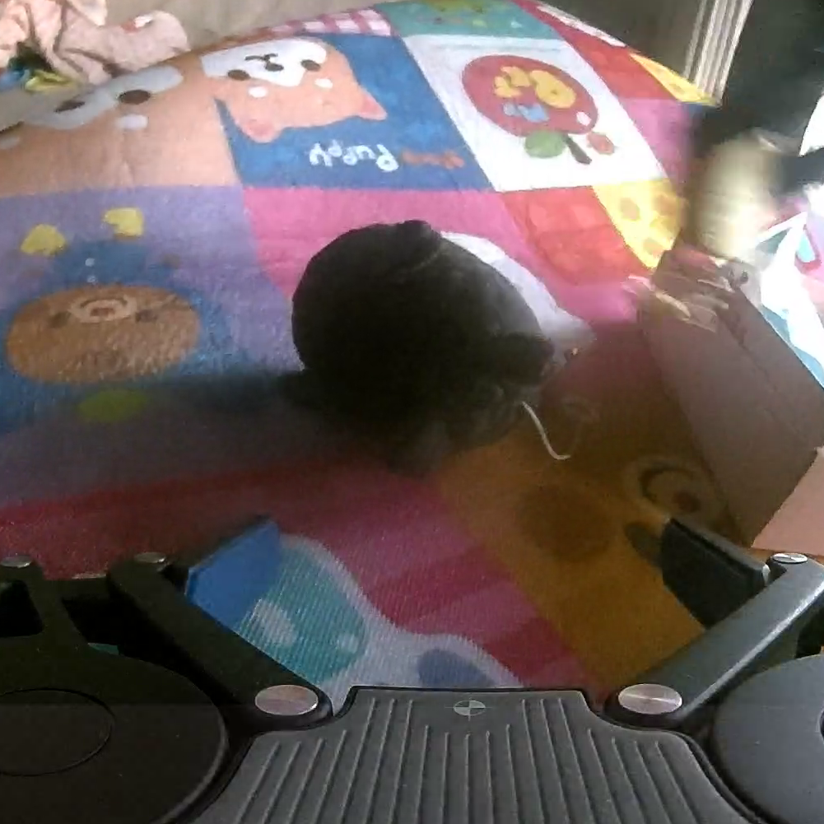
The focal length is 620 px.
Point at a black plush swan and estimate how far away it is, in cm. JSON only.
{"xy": [421, 351], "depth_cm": 18.1}
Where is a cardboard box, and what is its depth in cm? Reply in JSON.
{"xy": [819, 481], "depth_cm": 20.3}
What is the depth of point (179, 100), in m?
0.333
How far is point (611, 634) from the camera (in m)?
0.173
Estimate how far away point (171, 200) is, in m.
0.291
